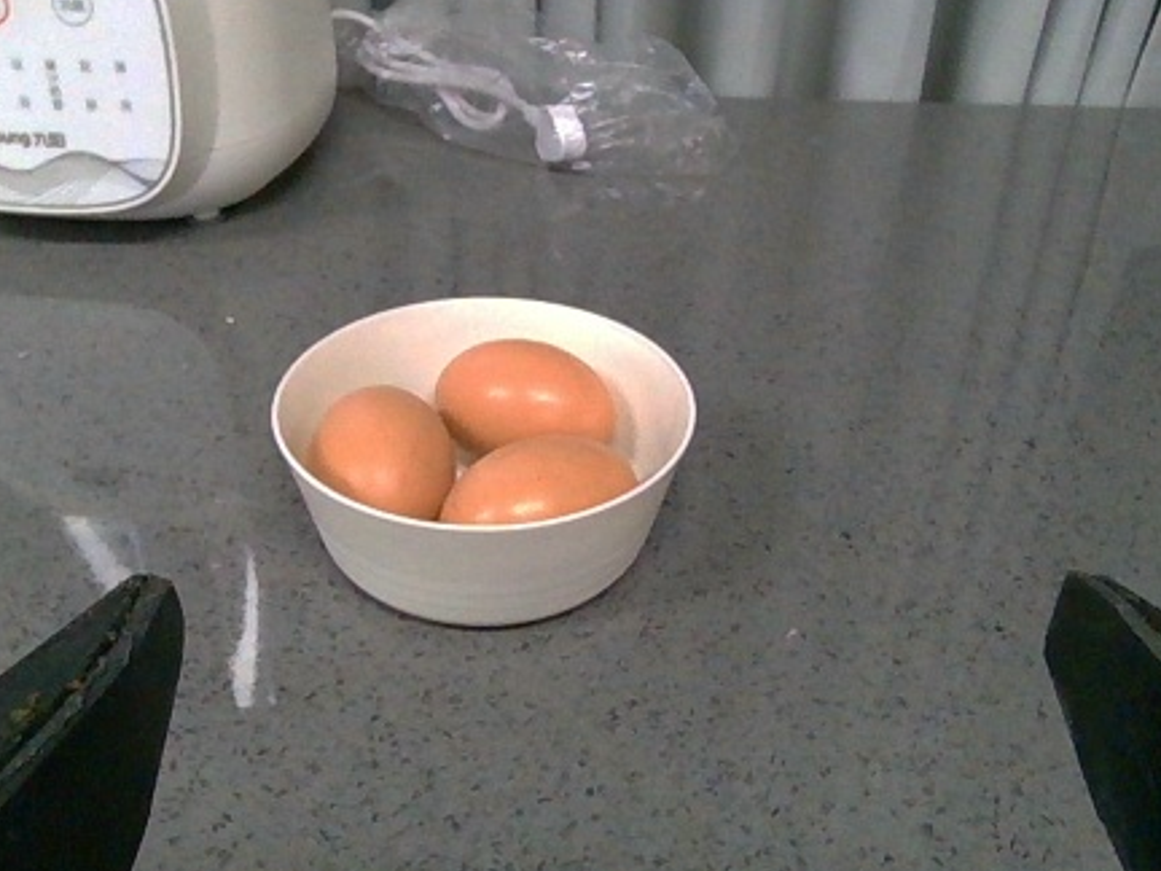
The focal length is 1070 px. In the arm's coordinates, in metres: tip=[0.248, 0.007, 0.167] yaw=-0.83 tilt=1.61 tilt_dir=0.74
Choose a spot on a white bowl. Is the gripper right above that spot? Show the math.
White bowl: pixel (425, 568)
Going straight down, the gripper lands: below the image
Offset right in the image ≈ -0.029 m
Offset up in the image ≈ 0.134 m
Image right, in the arm's axes = (cos(yaw), sin(yaw)) = (cos(-0.83), sin(-0.83)) = (0.675, -0.738)
Image up, in the arm's axes = (-sin(yaw), cos(yaw)) = (0.738, 0.675)
Move = offset right * image right + offset up * image up = -0.029 * (0.675, -0.738) + 0.134 * (0.738, 0.675) = (0.079, 0.112) m
New position = tip + move = (0.248, 0.007) + (0.079, 0.112) = (0.327, 0.119) m
Distance to move = sqrt(0.079^2 + 0.112^2) = 0.137 m
Lined up (within 0.02 m)? 0.137 >= 0.02, so no
